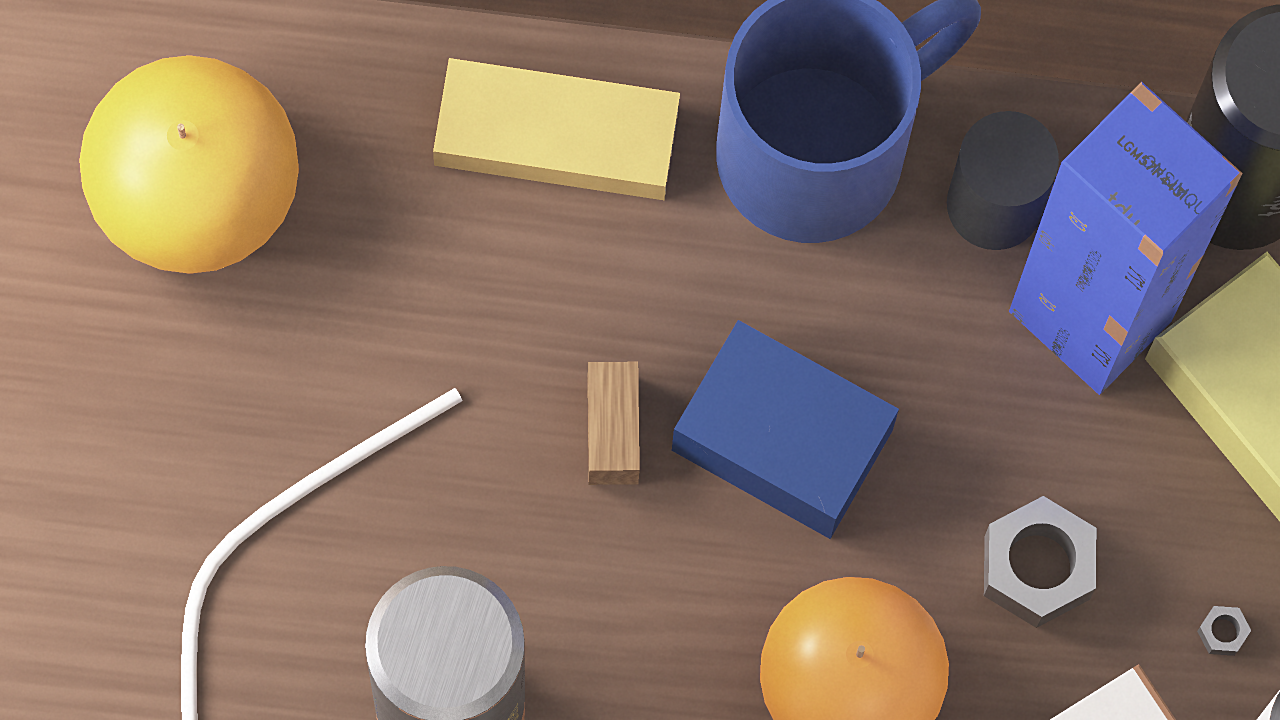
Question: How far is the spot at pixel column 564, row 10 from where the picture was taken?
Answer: about 9.3ft

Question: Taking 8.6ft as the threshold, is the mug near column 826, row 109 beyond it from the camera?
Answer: no

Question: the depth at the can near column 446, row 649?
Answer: about 5.5ft

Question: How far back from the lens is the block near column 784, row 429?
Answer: about 5.9ft

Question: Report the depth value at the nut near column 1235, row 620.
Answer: about 5.9ft

